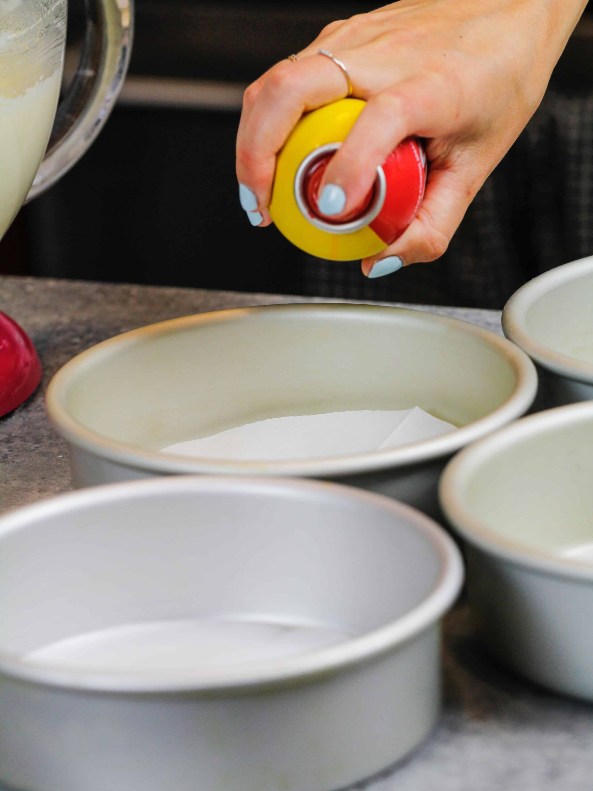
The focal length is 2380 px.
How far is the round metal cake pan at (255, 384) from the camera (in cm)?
103.4
